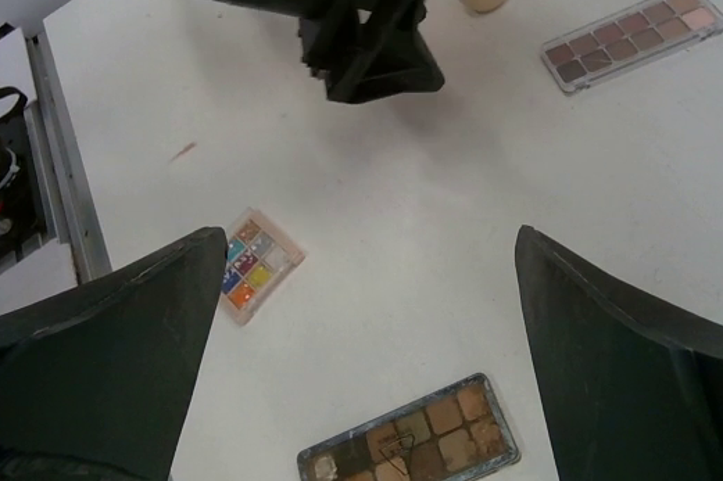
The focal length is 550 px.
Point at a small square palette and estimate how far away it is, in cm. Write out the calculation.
Position in the image: (675, 20)
Endpoints: (550, 71), (713, 4)
Apparent size = √((713 - 550)² + (71 - 4)²) = 176 px
Physical size ≈ 13.5 cm
Distance = focal length × physical size / apparent size = 550 × 13.5 / 176 = 42.2 cm
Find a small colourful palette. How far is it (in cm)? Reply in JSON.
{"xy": [261, 255], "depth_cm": 43.2}
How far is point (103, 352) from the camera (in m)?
0.088
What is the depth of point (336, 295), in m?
0.398
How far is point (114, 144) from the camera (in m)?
0.570
